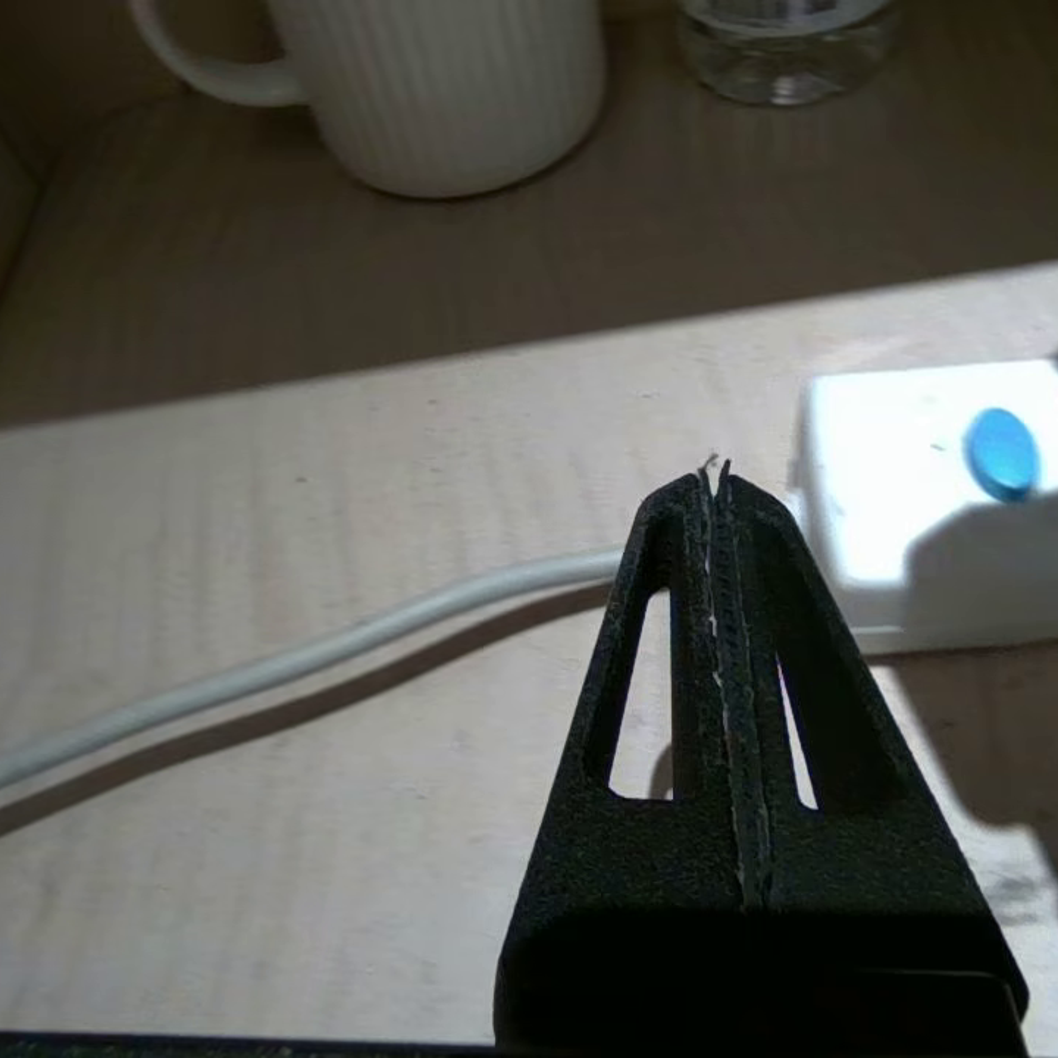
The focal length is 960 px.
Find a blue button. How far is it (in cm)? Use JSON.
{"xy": [999, 443], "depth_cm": 17.4}
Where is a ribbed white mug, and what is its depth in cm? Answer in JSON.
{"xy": [451, 85], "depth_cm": 26.1}
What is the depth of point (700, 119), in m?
0.301
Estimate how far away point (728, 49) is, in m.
0.288
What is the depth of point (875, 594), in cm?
16.9
